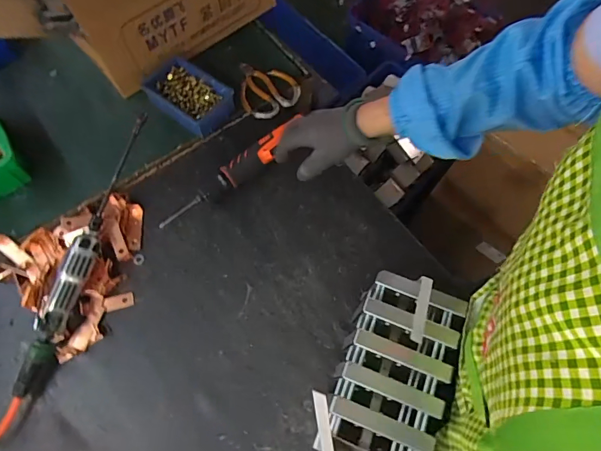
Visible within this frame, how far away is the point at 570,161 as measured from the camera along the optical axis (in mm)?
243

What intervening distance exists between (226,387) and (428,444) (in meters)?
0.280

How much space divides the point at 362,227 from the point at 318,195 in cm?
9.5

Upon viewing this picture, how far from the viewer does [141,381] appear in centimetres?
56.4

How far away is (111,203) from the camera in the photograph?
2.183 ft

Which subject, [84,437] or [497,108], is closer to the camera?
[497,108]

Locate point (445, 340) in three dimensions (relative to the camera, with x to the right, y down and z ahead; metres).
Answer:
(0.176, 0.140, 0.488)

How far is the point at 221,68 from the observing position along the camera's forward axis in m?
0.791

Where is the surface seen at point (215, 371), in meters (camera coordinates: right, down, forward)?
(-0.122, 0.211, 0.578)

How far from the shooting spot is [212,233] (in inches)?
26.13

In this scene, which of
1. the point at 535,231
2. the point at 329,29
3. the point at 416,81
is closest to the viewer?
the point at 535,231

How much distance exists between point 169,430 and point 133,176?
1.328 ft

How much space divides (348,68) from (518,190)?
3.062ft

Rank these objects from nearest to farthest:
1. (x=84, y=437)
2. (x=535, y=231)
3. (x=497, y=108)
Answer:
(x=535, y=231), (x=497, y=108), (x=84, y=437)

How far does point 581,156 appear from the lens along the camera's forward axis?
23.6cm

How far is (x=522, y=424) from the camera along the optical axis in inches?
8.07

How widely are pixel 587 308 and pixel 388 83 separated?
1.436 metres

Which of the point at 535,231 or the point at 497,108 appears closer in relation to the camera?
the point at 535,231

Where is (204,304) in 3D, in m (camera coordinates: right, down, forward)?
(-0.148, 0.122, 0.618)

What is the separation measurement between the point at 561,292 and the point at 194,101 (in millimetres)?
649

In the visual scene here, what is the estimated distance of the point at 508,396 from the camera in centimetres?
23.0

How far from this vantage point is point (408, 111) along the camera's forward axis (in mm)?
453
